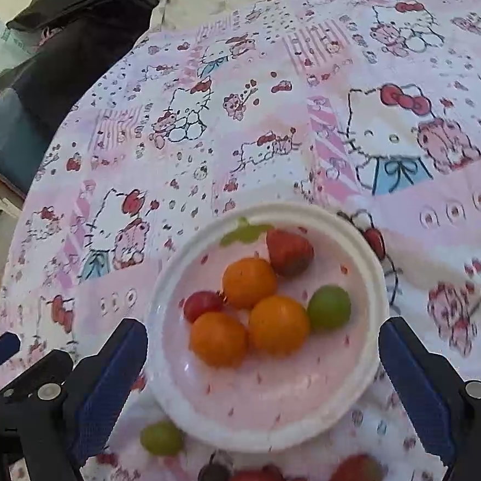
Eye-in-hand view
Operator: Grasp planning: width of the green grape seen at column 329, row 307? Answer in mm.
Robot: 31 mm
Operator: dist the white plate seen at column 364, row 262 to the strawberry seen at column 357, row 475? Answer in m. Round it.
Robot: 0.14 m
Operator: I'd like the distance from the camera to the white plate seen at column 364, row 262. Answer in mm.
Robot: 231 mm
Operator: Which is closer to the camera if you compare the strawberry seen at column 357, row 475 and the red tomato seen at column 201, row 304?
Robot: The strawberry
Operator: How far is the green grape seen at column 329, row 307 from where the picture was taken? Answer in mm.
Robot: 222 mm
